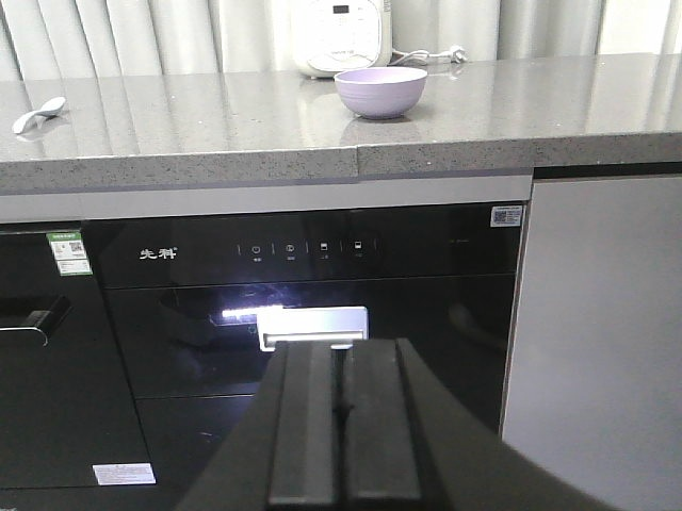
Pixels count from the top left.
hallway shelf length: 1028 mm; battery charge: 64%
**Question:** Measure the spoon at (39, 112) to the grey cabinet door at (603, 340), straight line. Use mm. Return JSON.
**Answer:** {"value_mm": 938}

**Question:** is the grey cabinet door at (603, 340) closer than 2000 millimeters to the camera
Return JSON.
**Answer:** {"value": true}

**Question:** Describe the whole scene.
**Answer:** A grey speckled countertop runs across the view, with a white spoon, a pale purple bowl and a white appliance with a cord on it. Below it are glossy black appliance fronts with a row of control icons and a silver handle-like panel, next to a plain grey cabinet panel. A dark gripper reaches in from the bottom of the picture.

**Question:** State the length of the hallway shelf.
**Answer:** The hallway shelf is 1028 mm long.

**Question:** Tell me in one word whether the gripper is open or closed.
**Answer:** Closed

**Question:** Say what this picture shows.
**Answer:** A gripper faces a black built-in kitchen appliance set beneath a speckled stone countertop that holds a few kitchen items.

